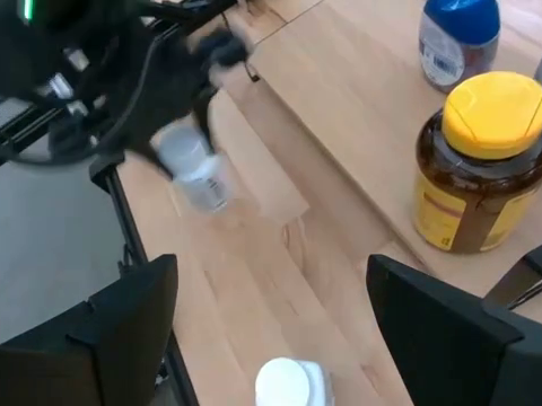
Suppose the picture is shown in a mirror. Does the round yellow cap at [497, 111] then appear on the right?
1. yes 2. no
2.
Would the round yellow cap at [497, 111] mostly fit inside a crop of the image's left half?
1. no 2. yes
1.
To drag a cursor across this photo from the blue cap at [466, 17] to the small white bottle at [195, 167], which way would you move the mouse, right or left?
1. left 2. right
1.
Suppose the small white bottle at [195, 167] is centered in the frame; which way should the camera turn to center the blue cap at [466, 17] instead, left or right?
1. left 2. right
2.
